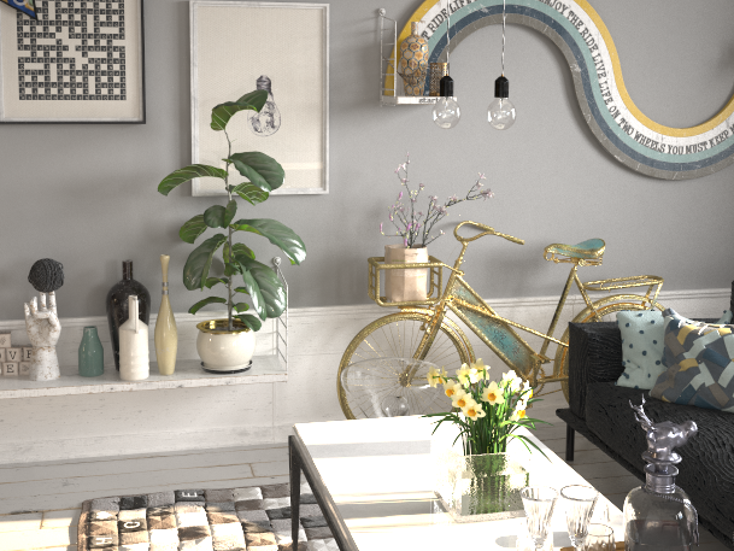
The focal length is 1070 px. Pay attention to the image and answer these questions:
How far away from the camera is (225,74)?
14.4ft

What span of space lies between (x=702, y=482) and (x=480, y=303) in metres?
1.45

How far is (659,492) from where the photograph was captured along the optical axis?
2.24 m

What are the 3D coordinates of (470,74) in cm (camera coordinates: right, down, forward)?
(46, -88, 464)

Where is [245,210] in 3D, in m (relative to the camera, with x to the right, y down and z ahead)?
(-0.52, -0.28, 4.52)

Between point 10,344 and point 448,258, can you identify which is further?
point 448,258

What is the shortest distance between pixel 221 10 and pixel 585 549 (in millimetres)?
2771

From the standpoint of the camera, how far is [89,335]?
429 centimetres

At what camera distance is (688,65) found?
16.0ft

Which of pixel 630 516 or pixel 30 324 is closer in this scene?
pixel 630 516

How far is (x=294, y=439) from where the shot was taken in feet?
11.0

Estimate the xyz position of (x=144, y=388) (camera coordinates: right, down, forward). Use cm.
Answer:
(-88, 44, 425)

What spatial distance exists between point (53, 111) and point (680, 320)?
2.58 meters

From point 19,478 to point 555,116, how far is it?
8.96 ft

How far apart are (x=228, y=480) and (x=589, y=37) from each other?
8.06ft

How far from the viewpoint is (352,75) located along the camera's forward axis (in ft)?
14.8

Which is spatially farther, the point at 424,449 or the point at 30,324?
the point at 30,324

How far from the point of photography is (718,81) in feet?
16.1

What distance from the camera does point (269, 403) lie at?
4702 millimetres

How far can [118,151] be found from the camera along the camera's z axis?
436cm

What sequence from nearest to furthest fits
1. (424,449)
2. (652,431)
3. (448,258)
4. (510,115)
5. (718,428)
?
(652,431) → (510,115) → (424,449) → (718,428) → (448,258)

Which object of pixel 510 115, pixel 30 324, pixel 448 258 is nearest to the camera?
pixel 510 115

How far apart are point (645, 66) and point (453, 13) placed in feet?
3.16
